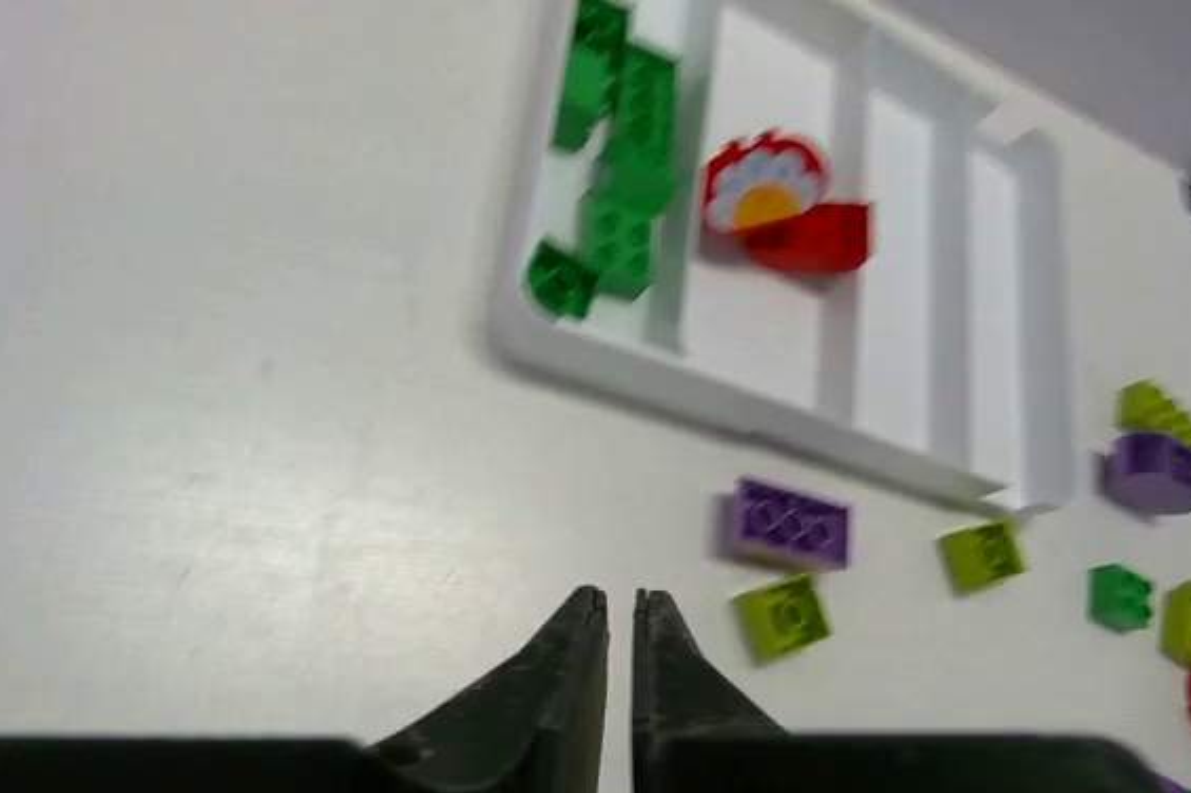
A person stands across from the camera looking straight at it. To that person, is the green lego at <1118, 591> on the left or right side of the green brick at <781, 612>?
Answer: left
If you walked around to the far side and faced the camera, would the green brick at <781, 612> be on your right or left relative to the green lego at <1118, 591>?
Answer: right
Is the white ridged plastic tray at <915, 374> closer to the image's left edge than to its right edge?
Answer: no
